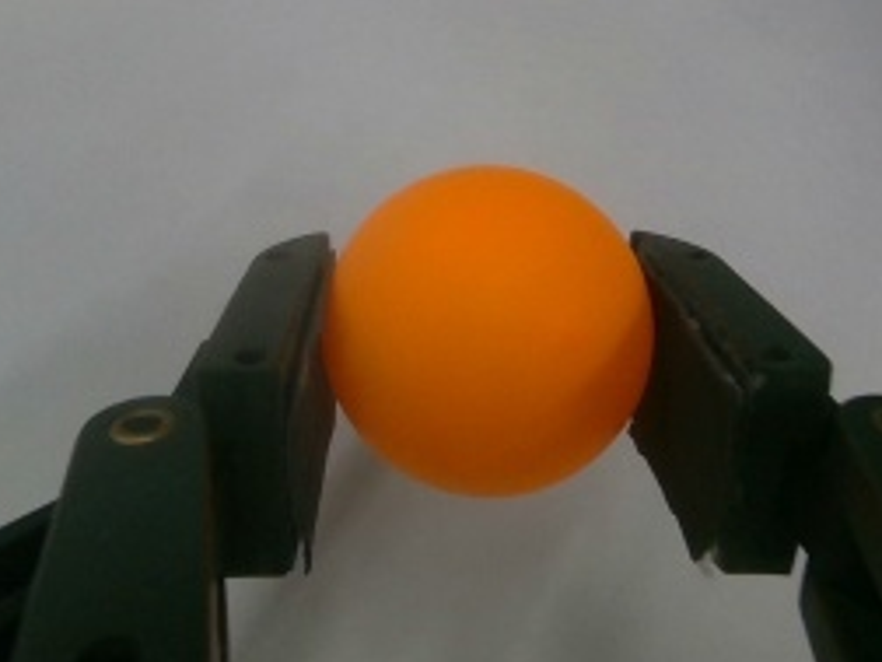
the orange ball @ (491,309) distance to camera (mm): 68
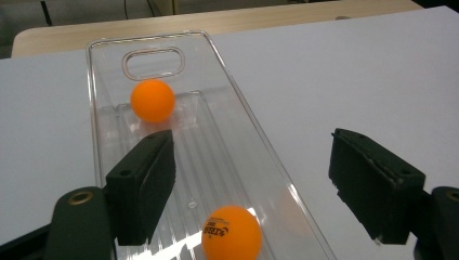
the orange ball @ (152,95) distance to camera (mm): 202
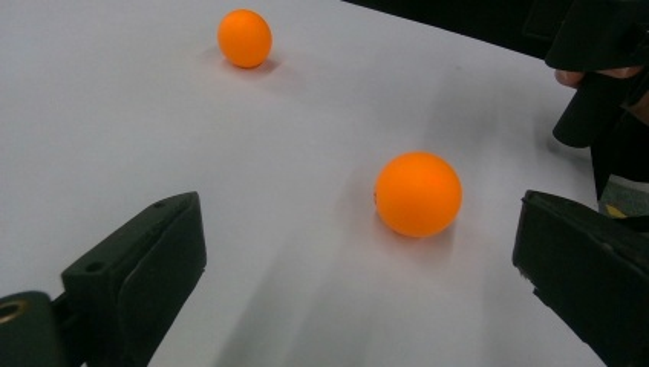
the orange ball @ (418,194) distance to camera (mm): 141
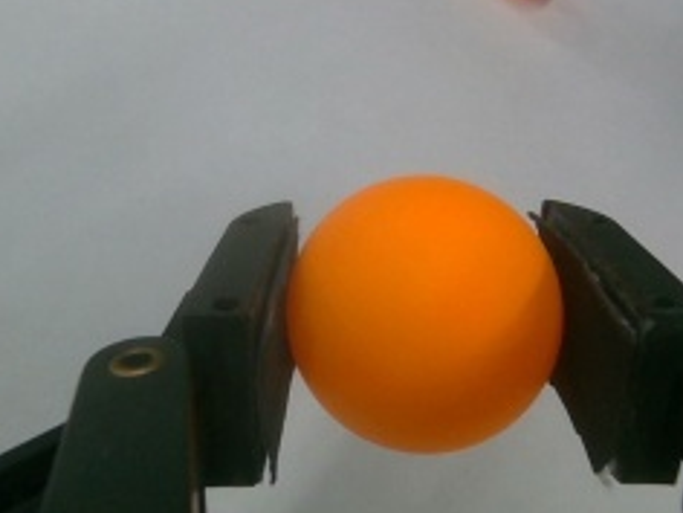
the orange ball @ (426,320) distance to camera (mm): 67
